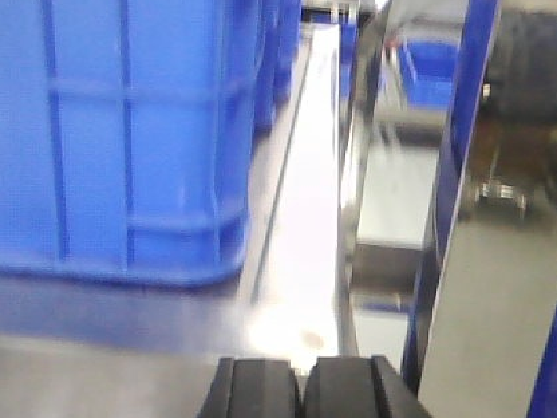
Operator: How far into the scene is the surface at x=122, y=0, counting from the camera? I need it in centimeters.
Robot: 24.6 centimeters
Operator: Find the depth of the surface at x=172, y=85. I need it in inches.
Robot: 10.2 inches
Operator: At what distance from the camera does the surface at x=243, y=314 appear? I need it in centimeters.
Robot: 25.4 centimeters
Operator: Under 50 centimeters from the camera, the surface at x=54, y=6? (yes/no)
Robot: yes
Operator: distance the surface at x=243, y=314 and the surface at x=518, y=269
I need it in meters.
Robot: 0.103 meters
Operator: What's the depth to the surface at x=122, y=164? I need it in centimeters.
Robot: 26.7 centimeters
